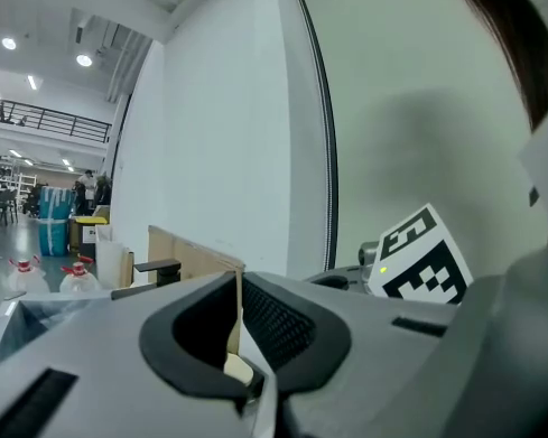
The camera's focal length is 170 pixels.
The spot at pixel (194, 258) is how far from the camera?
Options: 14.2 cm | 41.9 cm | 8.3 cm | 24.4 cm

41.9 cm

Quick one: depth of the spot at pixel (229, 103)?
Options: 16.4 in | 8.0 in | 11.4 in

16.4 in

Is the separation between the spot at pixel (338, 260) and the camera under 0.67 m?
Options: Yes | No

Yes

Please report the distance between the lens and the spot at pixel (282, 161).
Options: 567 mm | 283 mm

283 mm

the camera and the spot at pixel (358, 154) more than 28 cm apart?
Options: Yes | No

Yes

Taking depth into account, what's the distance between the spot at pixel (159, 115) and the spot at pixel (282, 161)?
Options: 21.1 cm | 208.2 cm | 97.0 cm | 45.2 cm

97.0 cm

